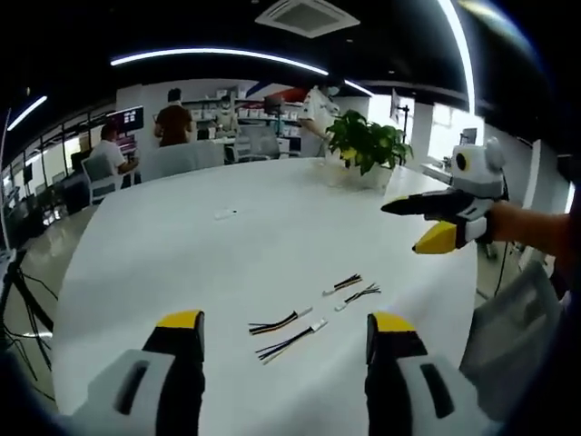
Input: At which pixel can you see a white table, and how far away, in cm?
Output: 182,245, 36.0cm
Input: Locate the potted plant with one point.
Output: 368,145
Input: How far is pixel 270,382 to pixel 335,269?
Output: ~22.4cm
